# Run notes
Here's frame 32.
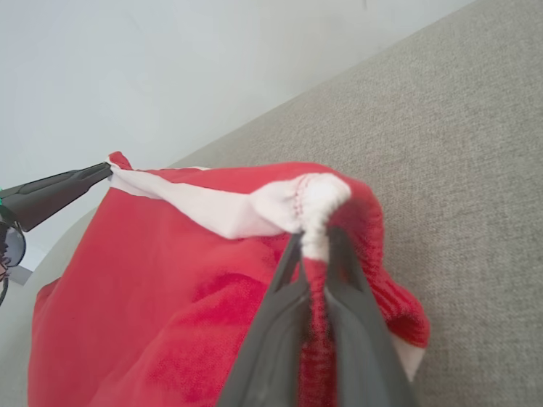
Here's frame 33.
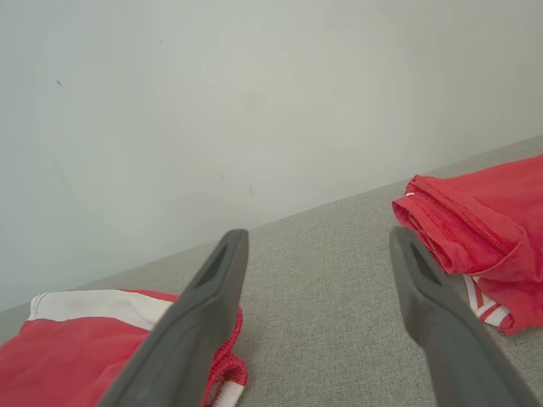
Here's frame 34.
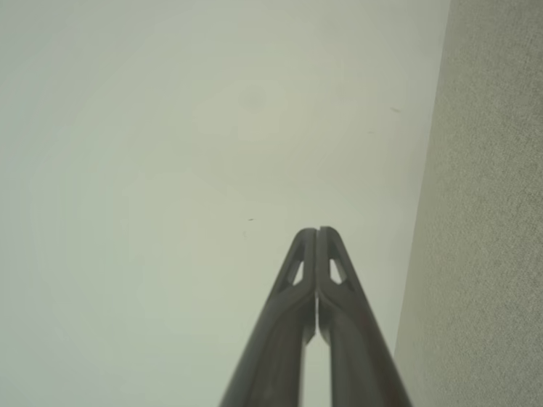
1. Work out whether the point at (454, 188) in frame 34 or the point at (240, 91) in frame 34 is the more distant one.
That's the point at (240, 91) in frame 34.
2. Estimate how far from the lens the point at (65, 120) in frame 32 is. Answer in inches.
I'd estimate 26.4 inches.
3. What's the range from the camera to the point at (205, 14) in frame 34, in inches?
Looks like 19.3 inches.
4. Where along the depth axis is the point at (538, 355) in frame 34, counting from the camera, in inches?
6.8 inches or so.
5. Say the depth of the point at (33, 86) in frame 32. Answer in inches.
25.1 inches, roughly.
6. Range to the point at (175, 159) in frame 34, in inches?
23.3 inches.
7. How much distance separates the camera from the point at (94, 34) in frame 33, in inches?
I'd estimate 21.4 inches.
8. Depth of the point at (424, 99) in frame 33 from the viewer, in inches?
20.2 inches, roughly.
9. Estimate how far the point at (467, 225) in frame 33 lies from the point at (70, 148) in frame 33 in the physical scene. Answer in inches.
Around 23.4 inches.
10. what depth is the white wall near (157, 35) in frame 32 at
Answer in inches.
The depth is 19.9 inches.
